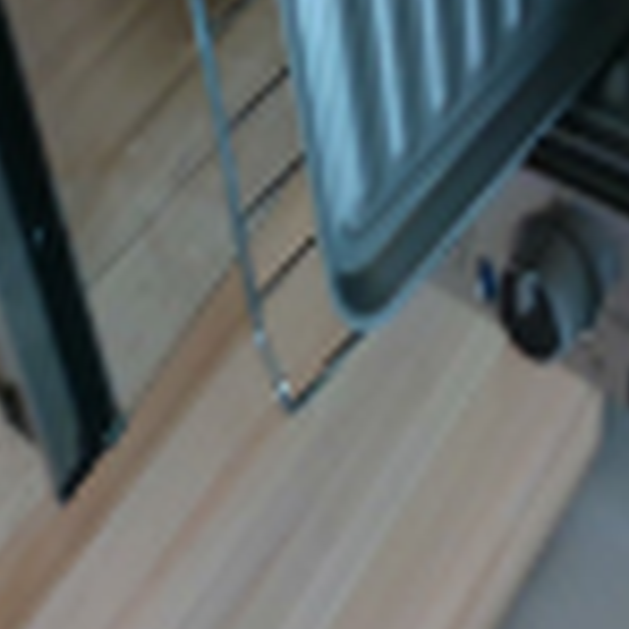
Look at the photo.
Depth estimate for the ribbed grey oven pan at pixel (463,4), please. Approximately 38 cm.
Estimate the camera's range to pixel (216,582). Approximately 50 cm.
Of pixel (29,250) and pixel (429,548), which sits deeper in the scene? Pixel (429,548).
